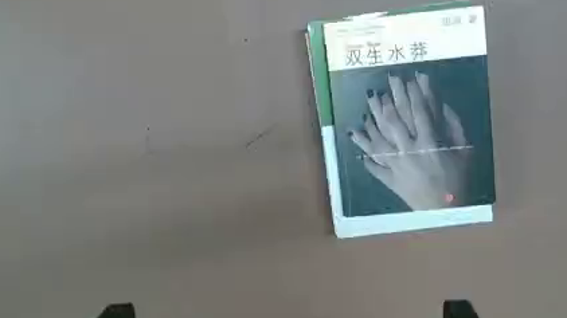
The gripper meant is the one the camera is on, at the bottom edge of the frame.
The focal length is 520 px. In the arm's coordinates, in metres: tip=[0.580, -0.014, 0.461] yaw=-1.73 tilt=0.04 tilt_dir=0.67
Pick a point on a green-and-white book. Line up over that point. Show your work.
Green-and-white book: pixel (323, 97)
Where the gripper would land: (327, 138)
Offset right in the image: about -0.004 m
Offset up in the image: about 0.045 m
Image right, in the arm's axes = (cos(yaw), sin(yaw)) = (cos(-1.73), sin(-1.73)) = (-0.159, -0.987)
Image up, in the arm's axes = (-sin(yaw), cos(yaw)) = (0.987, -0.159)
Move = offset right * image right + offset up * image up = -0.004 * (-0.159, -0.987) + 0.045 * (0.987, -0.159) = (0.045, -0.003) m
New position = tip + move = (0.580, -0.014) + (0.045, -0.003) = (0.625, -0.017) m
Distance to move = sqrt(0.045^2 + (-0.003)^2) = 0.045 m
Lined up already (within 0.02 m)? 0.045 >= 0.02, so no
